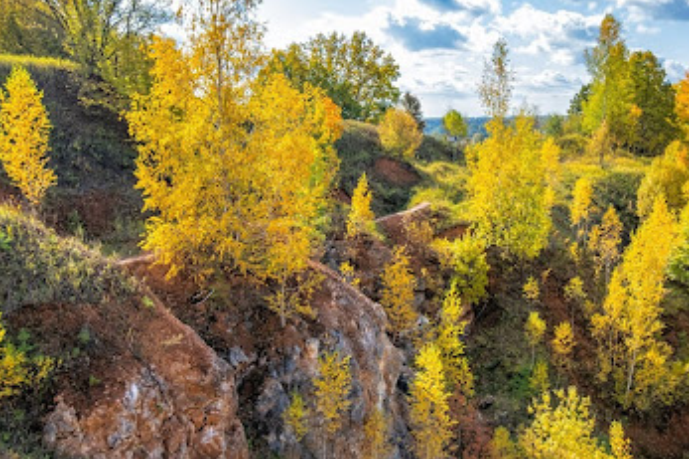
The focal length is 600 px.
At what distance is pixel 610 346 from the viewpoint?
28606 millimetres

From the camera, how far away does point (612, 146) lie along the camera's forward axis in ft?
186

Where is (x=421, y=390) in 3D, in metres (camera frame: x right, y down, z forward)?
(2.75, 5.64, 20.50)

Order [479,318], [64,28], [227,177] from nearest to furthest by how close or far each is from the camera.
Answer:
[227,177]
[479,318]
[64,28]

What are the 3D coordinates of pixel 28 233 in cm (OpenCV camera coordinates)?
(-816, 14, 1678)

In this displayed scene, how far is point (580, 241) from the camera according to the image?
3878 centimetres

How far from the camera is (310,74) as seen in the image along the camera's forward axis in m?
70.8

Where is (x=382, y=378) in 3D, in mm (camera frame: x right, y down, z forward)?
(1453, 5521, 21848)

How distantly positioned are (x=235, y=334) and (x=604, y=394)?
19.4m

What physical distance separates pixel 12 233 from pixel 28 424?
5.56 meters

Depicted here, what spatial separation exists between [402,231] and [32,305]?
2332 cm

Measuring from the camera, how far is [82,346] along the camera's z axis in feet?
48.3

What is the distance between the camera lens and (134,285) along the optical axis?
1717cm

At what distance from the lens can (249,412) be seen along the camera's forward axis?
61.8 feet

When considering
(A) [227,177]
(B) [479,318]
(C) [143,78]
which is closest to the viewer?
(A) [227,177]

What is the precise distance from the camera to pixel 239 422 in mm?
16960

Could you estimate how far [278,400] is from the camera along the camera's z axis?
1915 centimetres

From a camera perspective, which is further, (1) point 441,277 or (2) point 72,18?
(2) point 72,18

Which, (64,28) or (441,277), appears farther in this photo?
(64,28)

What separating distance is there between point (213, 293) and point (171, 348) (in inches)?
138

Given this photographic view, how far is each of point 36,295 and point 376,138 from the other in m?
46.0

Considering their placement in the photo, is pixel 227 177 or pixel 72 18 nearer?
pixel 227 177

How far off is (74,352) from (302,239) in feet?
23.7
